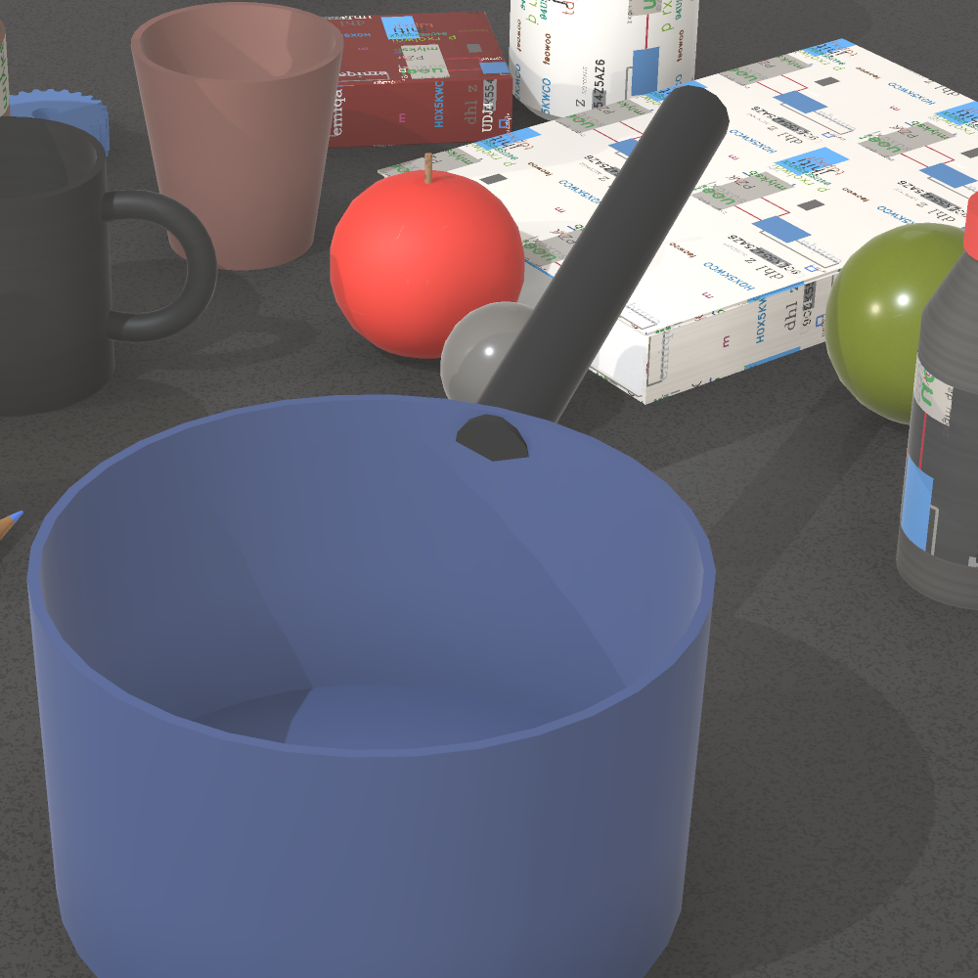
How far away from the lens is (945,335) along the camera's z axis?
89.8 centimetres

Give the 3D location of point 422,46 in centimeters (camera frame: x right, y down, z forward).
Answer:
(-2.6, -17.6, 123.2)

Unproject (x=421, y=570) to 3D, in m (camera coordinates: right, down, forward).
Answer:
(-0.019, 0.023, 0.864)

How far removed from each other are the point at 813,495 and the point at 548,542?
169mm

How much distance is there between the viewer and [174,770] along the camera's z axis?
2.337 feet

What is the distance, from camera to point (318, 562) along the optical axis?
0.86 meters

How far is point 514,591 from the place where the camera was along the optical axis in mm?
858

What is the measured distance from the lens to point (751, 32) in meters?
1.32

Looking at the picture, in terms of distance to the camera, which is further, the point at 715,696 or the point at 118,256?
the point at 118,256

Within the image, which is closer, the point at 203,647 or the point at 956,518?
the point at 203,647

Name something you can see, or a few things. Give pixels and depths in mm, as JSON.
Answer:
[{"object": "cup", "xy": [241, 126], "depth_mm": 1080}, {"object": "pot", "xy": [387, 642], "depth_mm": 876}]

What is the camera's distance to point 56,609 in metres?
0.79

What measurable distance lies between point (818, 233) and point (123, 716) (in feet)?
1.48

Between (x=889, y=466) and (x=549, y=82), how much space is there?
287 mm

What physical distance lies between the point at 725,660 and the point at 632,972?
15.3 cm

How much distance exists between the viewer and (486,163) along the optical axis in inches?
44.83

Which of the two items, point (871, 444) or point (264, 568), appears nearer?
point (264, 568)

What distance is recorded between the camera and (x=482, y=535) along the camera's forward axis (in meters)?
0.85
